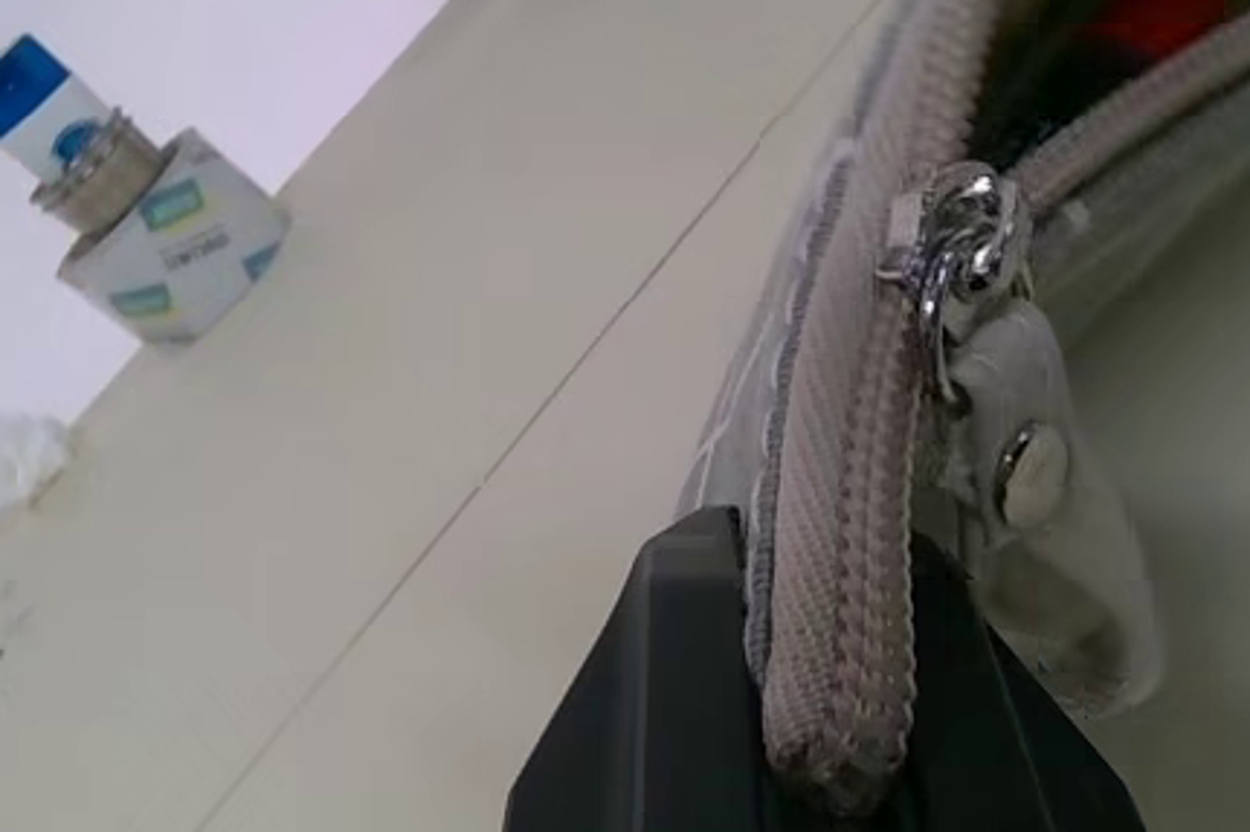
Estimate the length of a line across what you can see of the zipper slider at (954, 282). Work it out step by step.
True size ≈ 1.6 cm
Edges: (954, 166), (954, 413)
Apparent size = 413 - 166 = 247 px
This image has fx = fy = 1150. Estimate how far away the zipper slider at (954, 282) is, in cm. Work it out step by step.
Depth = focal length × true size / apparent size = 1150 × 1.6 / 247 = 7.4 cm
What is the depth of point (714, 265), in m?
0.300
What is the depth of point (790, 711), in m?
0.064
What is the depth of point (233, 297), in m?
0.528
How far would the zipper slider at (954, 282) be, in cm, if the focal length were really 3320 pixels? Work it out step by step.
Depth = focal length × true size / apparent size = 3320 × 1.6 / 247 = 21.5 cm
